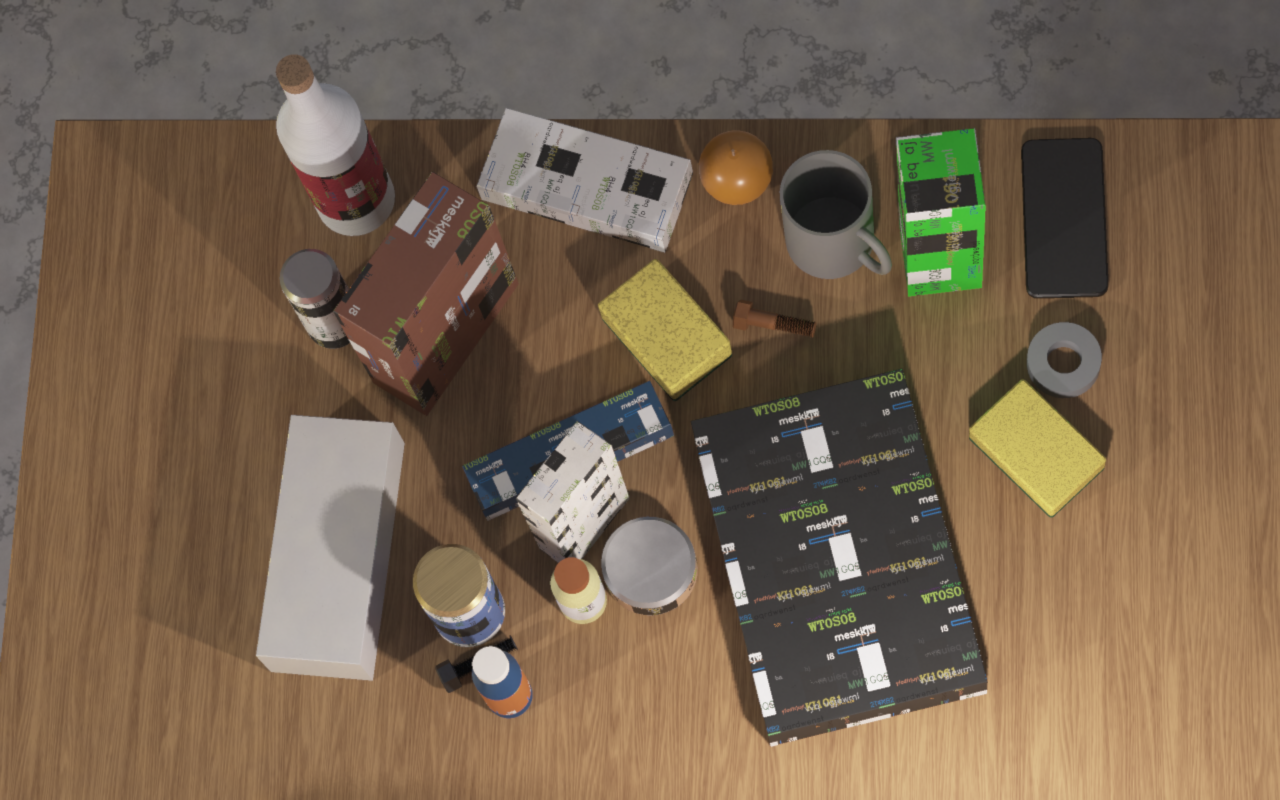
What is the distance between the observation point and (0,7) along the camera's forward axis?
13.301 feet

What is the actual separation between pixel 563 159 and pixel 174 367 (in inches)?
16.34

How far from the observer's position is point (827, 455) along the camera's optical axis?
2.759 meters

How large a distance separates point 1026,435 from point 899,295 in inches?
7.35

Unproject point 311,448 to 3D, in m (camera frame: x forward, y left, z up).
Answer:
(2.787, 0.298, -0.044)

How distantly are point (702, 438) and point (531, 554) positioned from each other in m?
0.191

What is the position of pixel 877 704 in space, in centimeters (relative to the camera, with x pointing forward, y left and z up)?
(268.6, -20.7, -26.6)

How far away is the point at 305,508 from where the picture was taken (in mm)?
2770

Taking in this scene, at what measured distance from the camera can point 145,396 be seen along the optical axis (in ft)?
9.477

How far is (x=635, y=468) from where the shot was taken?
2.823 meters

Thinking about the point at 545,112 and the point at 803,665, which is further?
the point at 545,112

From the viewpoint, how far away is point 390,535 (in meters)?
2.816

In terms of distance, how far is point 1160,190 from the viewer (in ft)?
9.380

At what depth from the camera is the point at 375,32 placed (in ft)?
13.101

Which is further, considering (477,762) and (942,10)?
(942,10)

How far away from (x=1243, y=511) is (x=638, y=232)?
607 millimetres

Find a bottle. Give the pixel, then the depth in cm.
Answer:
[501, 682], 266.1 cm

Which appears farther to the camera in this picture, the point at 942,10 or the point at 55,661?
the point at 942,10

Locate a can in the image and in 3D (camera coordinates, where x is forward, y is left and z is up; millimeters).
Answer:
(315, 295), at (2760, 291, 94)
